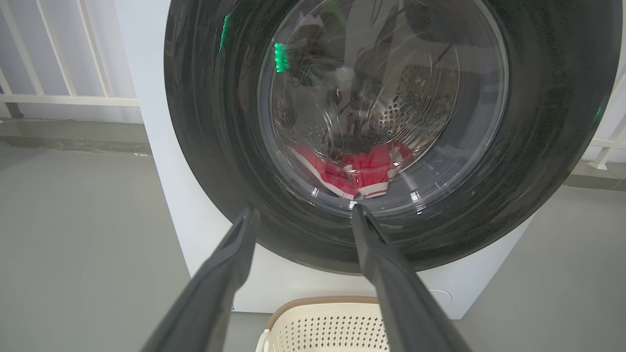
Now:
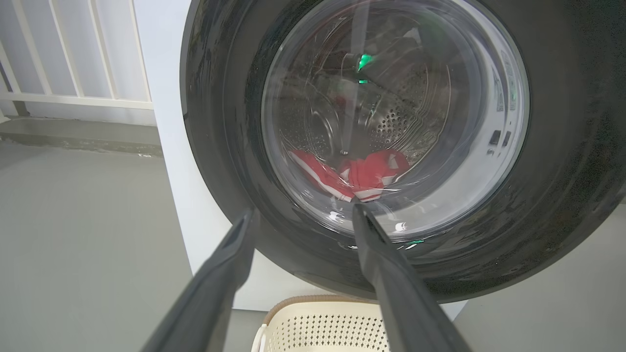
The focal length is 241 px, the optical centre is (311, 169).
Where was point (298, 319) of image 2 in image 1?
[302, 321]
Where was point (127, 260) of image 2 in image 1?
[124, 264]
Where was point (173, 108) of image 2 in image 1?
[160, 103]
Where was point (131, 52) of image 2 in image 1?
[123, 48]
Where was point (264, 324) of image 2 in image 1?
[266, 330]
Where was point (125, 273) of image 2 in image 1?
[122, 276]
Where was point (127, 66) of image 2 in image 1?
[120, 63]
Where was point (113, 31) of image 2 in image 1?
[104, 27]
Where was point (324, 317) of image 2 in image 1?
[327, 318]
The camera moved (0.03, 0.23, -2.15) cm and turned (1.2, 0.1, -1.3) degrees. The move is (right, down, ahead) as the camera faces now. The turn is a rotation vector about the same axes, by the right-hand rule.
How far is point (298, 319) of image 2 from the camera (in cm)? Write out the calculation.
Same point in image 1: (302, 321)
Lens distortion: small
Corrected for the turn = (302, 321) rotated by (-1.2, -0.1, 1.3) degrees = (298, 328)
Shift in y = 328 − 319 = 9 px, too small to triangulate
Depth by eye ≈ 42.7 cm
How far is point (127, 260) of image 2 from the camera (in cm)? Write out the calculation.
Same point in image 1: (124, 264)
Lens distortion: small
Corrected for the turn = (124, 264) rotated by (-1.2, -0.1, 1.3) degrees = (120, 266)
Shift in x = 120 − 127 = -7 px, too small to triangulate
Depth by eye ≈ 56.1 cm
